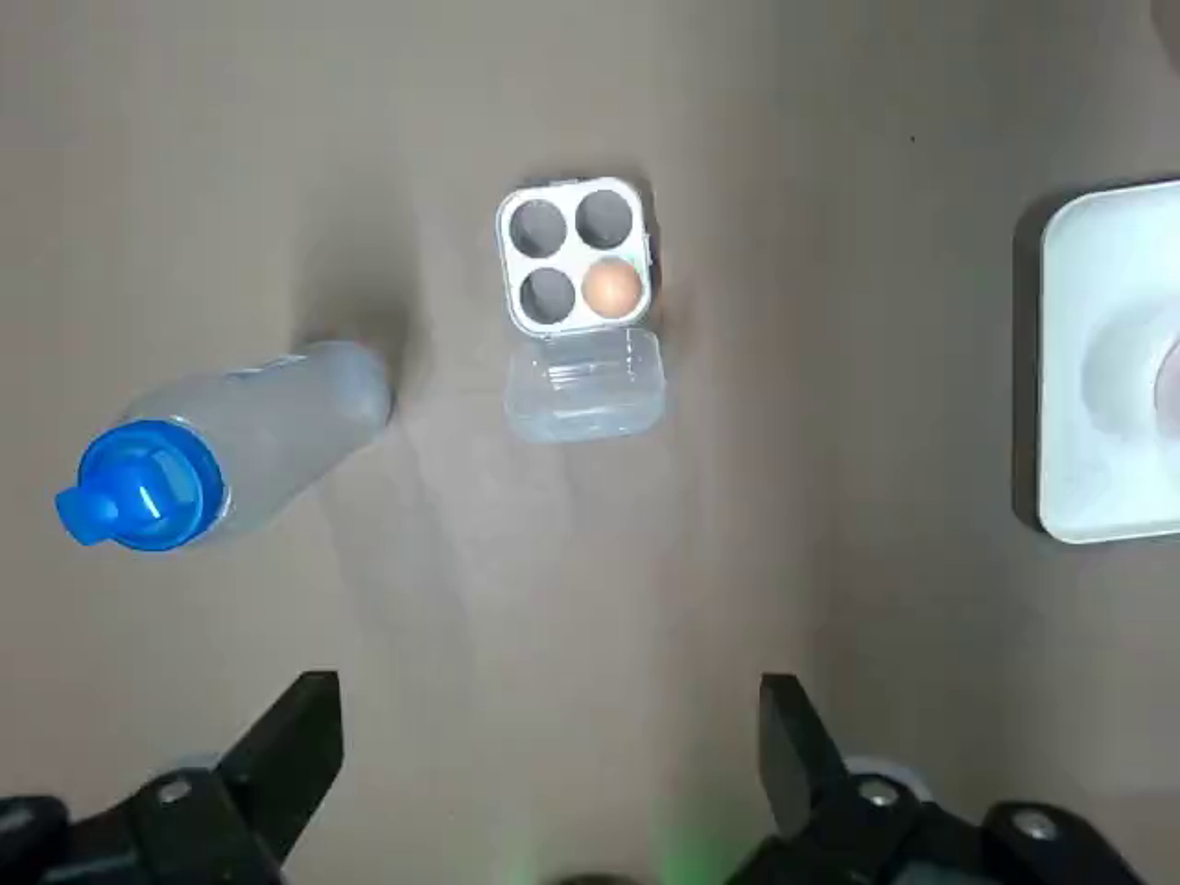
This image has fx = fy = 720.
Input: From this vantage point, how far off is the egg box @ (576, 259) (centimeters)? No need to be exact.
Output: 50
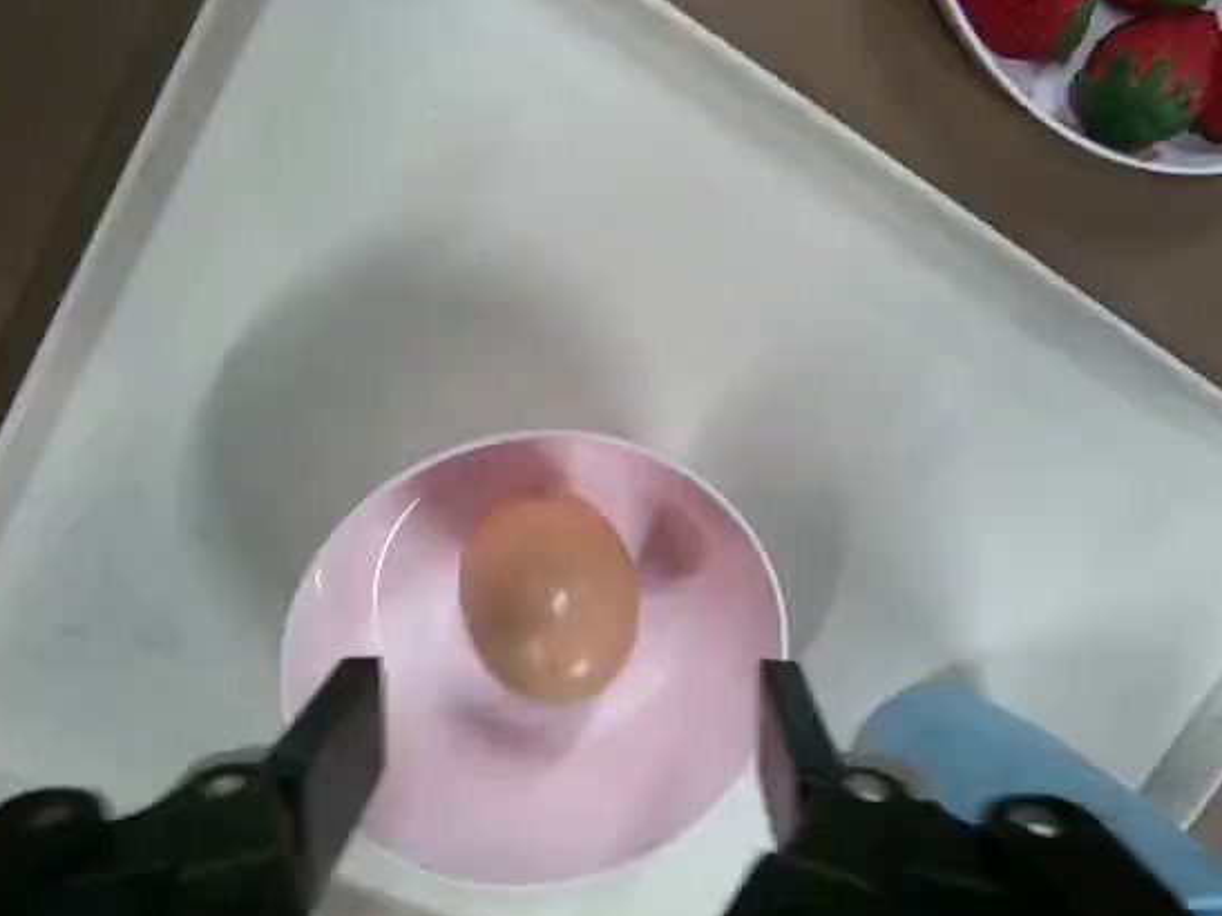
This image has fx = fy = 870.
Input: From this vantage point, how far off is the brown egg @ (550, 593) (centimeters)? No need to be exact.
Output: 20
